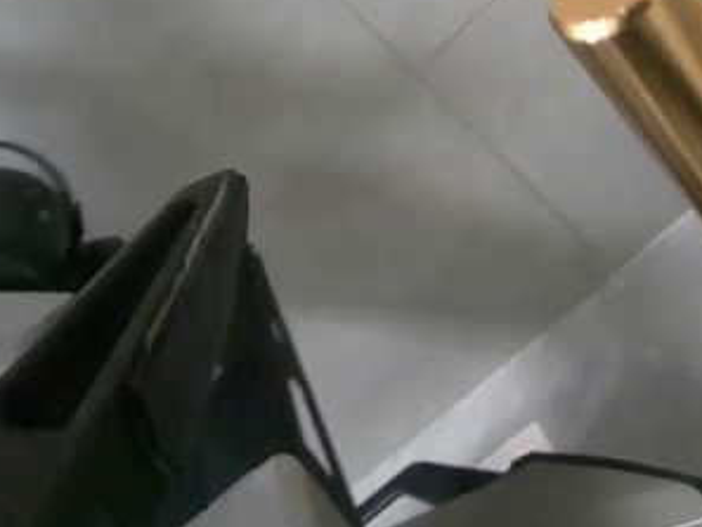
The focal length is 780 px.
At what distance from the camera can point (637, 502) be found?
0.604 meters

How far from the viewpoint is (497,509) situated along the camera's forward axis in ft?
2.275

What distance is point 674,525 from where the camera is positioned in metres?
0.574

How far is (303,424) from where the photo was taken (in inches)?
20.67

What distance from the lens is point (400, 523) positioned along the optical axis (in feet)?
2.464

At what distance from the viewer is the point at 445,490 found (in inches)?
29.57
